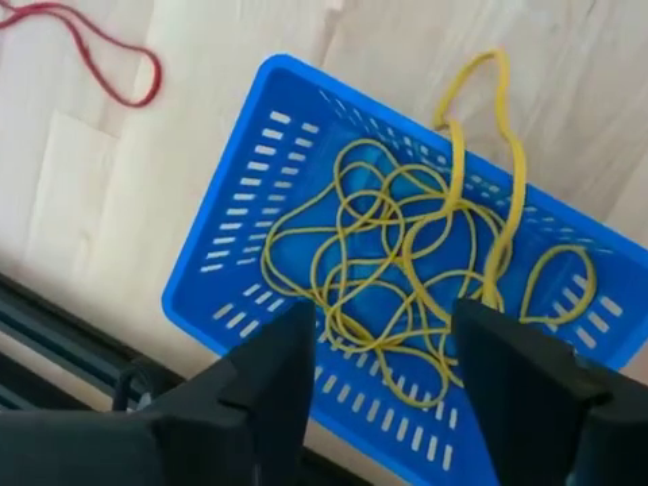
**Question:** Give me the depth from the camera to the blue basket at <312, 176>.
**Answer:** 20.9 cm

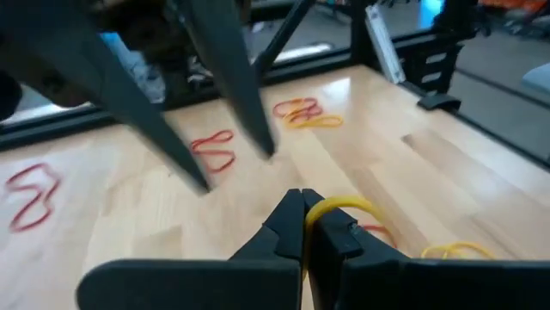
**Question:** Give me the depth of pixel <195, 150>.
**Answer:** 39.3 cm

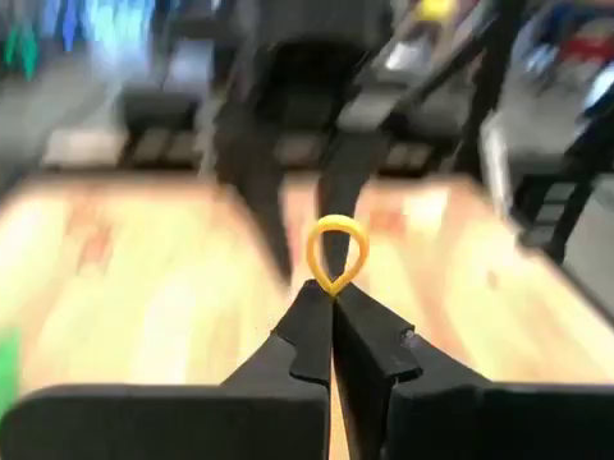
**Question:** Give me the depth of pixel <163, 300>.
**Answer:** 42.5 cm

